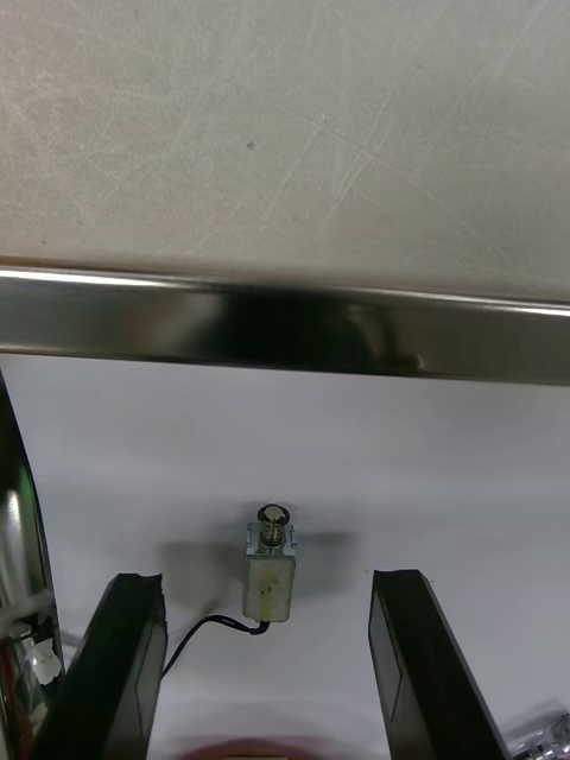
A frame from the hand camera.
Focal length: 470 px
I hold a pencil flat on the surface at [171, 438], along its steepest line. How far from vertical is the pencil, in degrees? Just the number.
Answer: 90
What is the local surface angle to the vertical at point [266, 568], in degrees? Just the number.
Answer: 86
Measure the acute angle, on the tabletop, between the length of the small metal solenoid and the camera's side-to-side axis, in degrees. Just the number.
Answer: 86
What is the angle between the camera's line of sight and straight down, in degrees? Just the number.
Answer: 23
